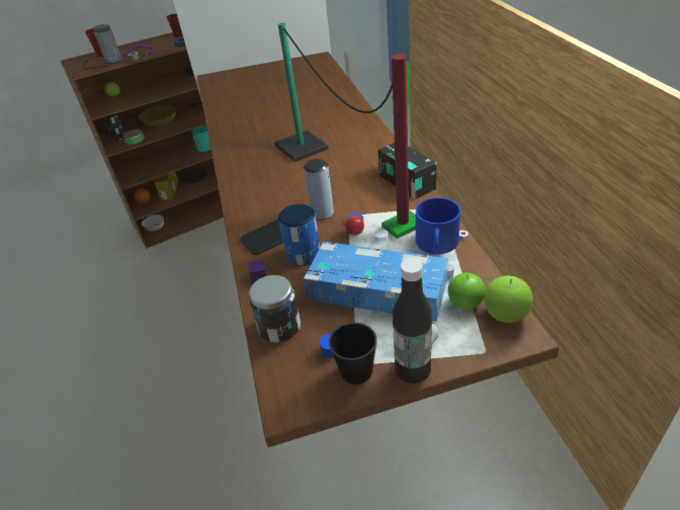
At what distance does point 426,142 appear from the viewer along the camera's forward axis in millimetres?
2234

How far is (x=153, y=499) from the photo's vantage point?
1.689m

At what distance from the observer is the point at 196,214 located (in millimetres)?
2868

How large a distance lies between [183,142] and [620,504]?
2422 millimetres

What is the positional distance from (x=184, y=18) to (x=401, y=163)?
48.13 inches

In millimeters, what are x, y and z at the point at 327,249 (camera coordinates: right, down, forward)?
(-25, -11, 1050)

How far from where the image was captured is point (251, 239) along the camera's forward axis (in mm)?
1181

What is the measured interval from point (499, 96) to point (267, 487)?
1.394m

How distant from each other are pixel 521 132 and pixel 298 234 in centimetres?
79.3

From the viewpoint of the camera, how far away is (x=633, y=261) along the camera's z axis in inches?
45.44

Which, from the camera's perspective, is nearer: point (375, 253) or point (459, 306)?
point (459, 306)

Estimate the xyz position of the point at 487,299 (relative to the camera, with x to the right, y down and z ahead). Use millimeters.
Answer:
(257, 77, 917)

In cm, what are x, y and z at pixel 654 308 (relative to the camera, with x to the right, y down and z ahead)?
(68.2, 11.5, 112.7)

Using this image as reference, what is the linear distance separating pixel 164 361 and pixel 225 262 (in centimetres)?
59.5

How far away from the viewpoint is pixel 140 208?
2.639 meters

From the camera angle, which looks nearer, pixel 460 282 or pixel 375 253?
pixel 460 282

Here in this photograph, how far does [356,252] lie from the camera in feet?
3.394

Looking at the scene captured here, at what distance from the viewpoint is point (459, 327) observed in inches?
36.96

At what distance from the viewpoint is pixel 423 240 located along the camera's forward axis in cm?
108.7

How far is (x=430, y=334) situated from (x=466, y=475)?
1040 mm
